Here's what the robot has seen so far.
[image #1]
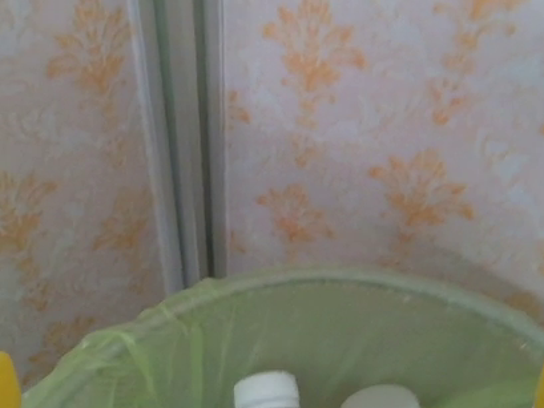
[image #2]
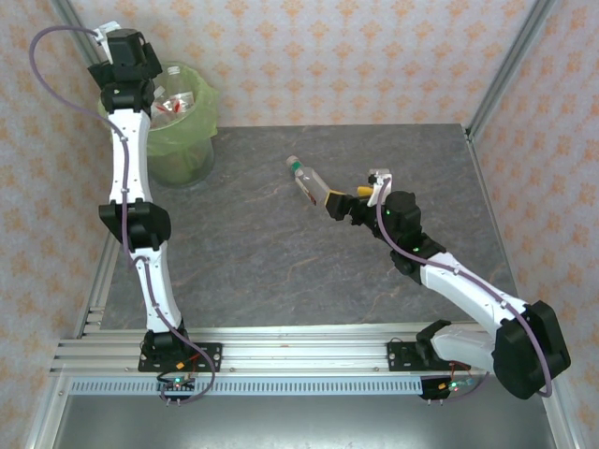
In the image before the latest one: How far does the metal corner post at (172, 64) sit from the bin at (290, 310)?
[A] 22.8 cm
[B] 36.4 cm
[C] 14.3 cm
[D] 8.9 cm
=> C
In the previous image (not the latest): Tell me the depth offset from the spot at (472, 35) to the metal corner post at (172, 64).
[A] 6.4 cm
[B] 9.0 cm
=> A
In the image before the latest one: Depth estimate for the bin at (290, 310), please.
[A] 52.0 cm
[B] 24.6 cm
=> B
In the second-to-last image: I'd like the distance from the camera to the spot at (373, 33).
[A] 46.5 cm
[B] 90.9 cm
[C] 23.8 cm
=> C
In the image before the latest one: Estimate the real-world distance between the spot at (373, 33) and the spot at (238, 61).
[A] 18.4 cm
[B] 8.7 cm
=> B
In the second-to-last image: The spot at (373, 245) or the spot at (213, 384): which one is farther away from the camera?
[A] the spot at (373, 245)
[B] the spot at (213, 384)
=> A
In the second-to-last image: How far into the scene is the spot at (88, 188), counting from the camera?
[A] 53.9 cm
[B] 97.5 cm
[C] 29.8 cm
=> C
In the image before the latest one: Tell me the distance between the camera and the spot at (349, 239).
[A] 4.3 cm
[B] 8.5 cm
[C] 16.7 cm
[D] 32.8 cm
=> D
